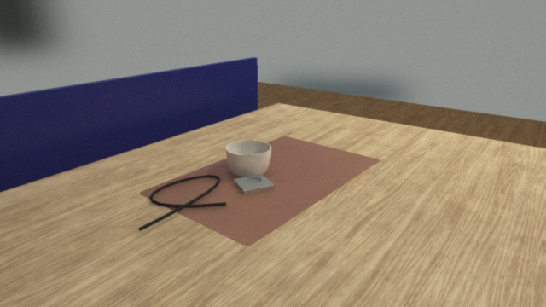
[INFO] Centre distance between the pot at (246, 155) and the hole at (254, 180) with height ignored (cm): 8
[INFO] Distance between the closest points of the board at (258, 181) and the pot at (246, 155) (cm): 1
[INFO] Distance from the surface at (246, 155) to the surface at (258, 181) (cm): 6
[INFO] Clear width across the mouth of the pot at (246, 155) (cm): 10
